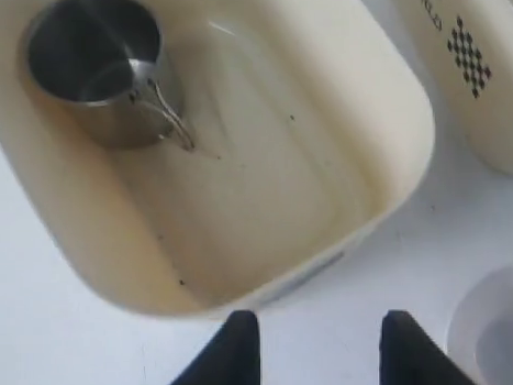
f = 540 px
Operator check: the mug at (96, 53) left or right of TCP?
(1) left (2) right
1
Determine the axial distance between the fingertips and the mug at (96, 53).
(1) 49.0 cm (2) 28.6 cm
2
